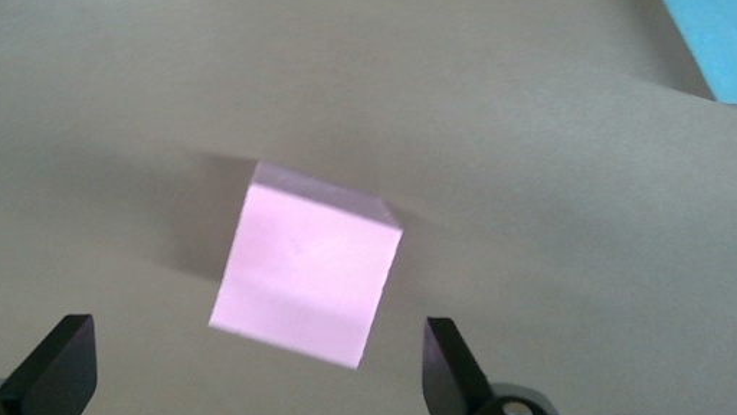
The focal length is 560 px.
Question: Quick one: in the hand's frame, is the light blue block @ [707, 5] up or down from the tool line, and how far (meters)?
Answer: up 0.113 m

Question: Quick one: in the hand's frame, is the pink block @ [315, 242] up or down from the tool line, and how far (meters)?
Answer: up 0.016 m

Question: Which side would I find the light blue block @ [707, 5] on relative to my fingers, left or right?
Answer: right

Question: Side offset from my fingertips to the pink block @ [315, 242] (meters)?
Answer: right 0.019 m

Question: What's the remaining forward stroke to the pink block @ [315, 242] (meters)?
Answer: roughly 0.055 m

